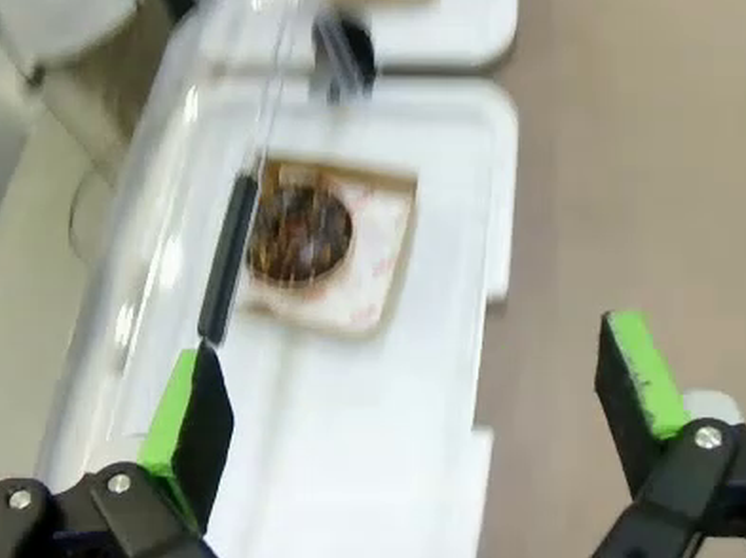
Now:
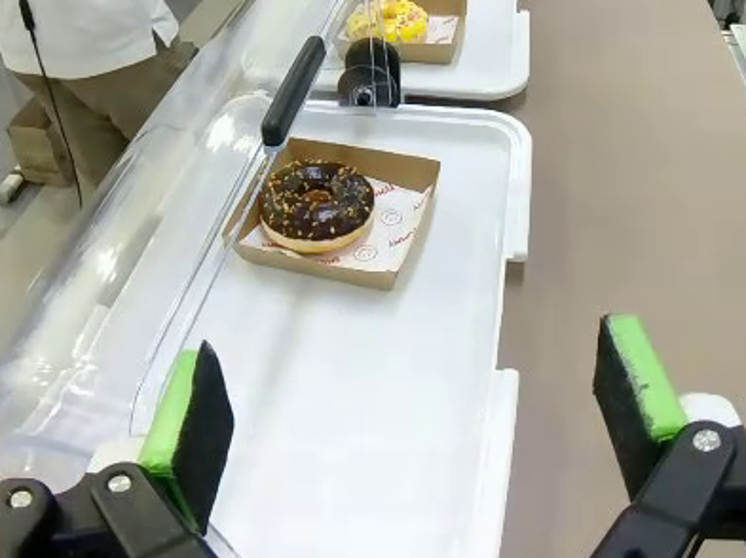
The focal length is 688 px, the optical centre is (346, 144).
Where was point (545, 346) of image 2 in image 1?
[525, 383]
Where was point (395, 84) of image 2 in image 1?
[367, 66]
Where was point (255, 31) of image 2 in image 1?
[183, 143]
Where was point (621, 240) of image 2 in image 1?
[611, 246]
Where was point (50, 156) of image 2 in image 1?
hidden
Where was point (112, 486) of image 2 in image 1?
on the gripper
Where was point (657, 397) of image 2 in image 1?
on the gripper
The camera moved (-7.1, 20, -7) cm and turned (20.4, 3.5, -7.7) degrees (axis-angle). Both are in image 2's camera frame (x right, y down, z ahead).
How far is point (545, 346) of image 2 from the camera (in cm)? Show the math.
Match in image 1: (525, 383)
Lens distortion: too large to triangulate
Depth by eye ≈ 45.5 cm
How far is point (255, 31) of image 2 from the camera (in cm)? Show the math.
Match in image 1: (183, 143)
Lens distortion: small
Without the rotation = (183, 143) rotated by (-20.4, -3.5, 7.7) degrees = (111, 373)
Shift in y = 373 - 31 = 342 px
Pixels from centre = 373 - 144 = 229 px
Depth = (focal length * move down - pixels from centre * move ahead) / shift = (688 * 20 - 229 * (-7)) / 342 = (13760 - (-1603)) / 342 = 15363 / 342 = 44.9 cm
